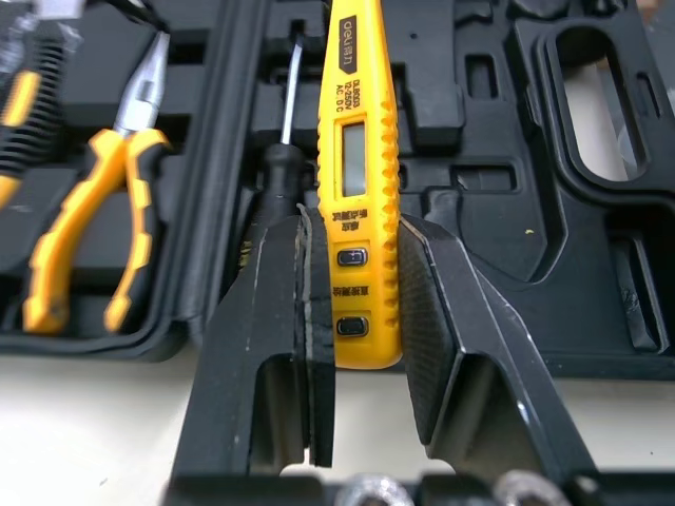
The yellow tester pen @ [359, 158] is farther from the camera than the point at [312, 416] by 3.2 cm.
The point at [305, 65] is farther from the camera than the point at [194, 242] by 4.9 cm.
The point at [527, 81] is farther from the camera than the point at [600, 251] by 3.9 cm.
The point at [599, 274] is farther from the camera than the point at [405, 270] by 5.9 cm.
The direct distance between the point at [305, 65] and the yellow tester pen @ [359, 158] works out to 13.6 cm.
